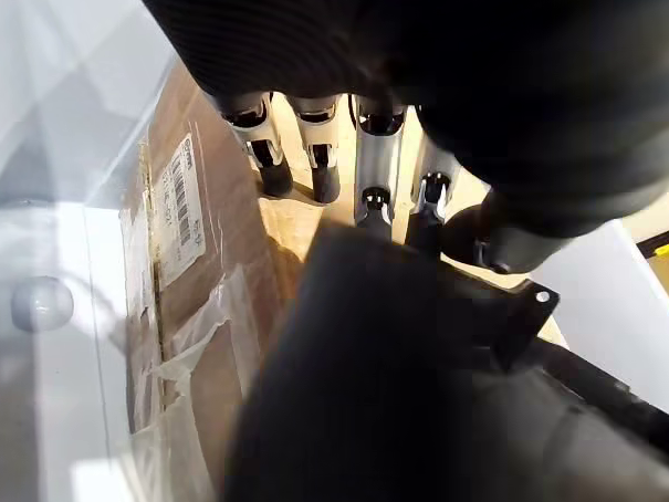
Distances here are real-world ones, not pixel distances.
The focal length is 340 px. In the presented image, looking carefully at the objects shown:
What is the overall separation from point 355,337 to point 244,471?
0.051m

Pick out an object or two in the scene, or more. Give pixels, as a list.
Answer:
- carton (215,280)

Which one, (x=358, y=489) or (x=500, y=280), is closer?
(x=358, y=489)

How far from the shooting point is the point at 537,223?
79mm

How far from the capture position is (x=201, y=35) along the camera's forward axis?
0.245 ft

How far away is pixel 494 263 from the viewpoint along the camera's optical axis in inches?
3.94

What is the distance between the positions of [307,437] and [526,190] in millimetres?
79

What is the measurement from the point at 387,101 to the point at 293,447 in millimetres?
98

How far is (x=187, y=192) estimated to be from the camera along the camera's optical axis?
0.636 feet

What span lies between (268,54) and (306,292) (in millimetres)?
72

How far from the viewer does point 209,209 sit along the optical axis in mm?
174

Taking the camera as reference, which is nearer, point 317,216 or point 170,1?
point 170,1

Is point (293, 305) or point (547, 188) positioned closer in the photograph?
point (547, 188)

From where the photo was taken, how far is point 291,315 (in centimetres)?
11.6

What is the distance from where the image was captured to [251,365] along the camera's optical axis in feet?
0.406

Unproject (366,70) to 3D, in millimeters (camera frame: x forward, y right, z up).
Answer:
(69, 6, 35)

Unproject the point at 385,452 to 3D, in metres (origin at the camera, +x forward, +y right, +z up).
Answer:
(0.084, 0.013, -0.050)

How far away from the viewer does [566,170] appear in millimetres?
57
